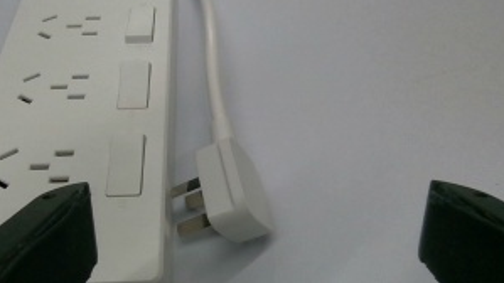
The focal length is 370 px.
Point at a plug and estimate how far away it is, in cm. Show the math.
Location: (225, 191)
Edges: (204, 146), (228, 237)
Apparent size = sqrt((228 - 204)**2 + (237 - 146)**2) = 94 px
Physical size ~ 3.7 cm
Depth = focal length * physical size / apparent size = 370 * 3.7 / 94 = 14.6 cm
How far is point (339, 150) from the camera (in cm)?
18.5
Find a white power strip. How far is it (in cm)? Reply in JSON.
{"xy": [76, 118], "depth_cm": 16.2}
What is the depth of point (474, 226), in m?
0.075
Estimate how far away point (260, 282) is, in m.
0.152
